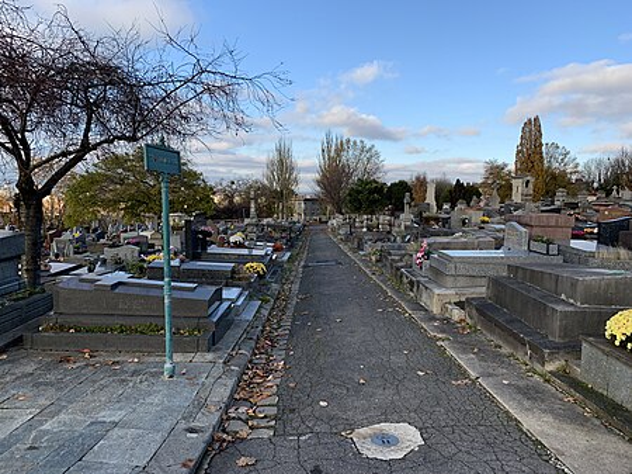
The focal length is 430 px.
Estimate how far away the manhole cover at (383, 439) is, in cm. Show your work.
Opposite edges: (370, 437), (399, 442)
True size ≈ 22.8 cm
Size in the image = sqrt((399 - 370)^2 + (442 - 437)^2) = 29 px
Depth = focal length * true size / size in the image = 430 * 22.8 / 29 = 338.1 cm
